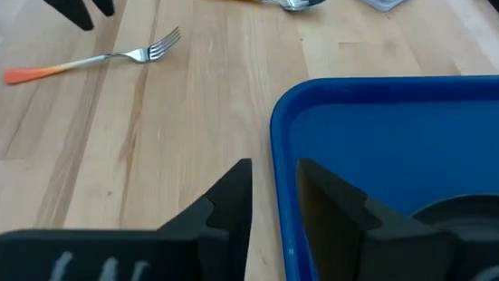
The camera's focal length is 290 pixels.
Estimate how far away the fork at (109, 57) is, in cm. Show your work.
Physical size: about 19.1 cm
Opposite edges: (7, 83), (177, 41)
Size in the image = sqrt((177 - 7)^2 + (83 - 41)^2) = 175 px
Distance from the camera = focal length * physical size / size in the image = 290 * 19.1 / 175 = 31.7 cm
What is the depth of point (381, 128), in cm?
30.2
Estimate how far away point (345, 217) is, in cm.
6.4
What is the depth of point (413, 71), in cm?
34.9
